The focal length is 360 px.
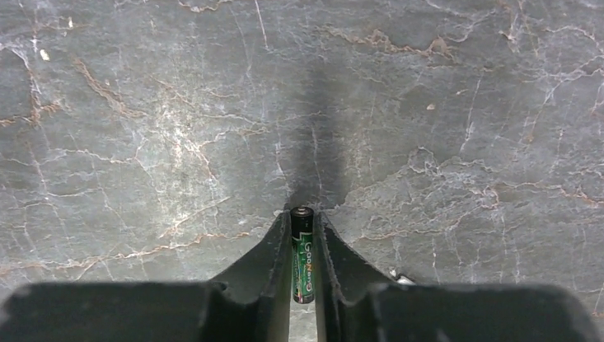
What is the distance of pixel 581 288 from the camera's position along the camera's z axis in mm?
167

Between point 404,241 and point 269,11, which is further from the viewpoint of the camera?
point 404,241

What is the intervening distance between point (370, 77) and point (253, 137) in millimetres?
51

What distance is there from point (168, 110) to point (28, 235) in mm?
84

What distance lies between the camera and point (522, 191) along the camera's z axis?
0.498 ft

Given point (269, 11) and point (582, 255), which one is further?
point (582, 255)

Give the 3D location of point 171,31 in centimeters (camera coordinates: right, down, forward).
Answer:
(-4.7, -5.1, 13.1)

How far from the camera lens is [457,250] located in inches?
6.27

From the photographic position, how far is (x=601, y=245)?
161mm

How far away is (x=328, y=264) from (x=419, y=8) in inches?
3.91

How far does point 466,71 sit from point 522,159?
0.150 ft

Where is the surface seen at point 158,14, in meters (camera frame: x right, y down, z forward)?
(-0.051, -0.056, 0.129)

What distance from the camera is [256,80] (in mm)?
136

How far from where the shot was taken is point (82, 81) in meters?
0.14

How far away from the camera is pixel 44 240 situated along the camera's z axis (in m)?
0.15

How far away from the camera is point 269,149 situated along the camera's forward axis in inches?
5.66
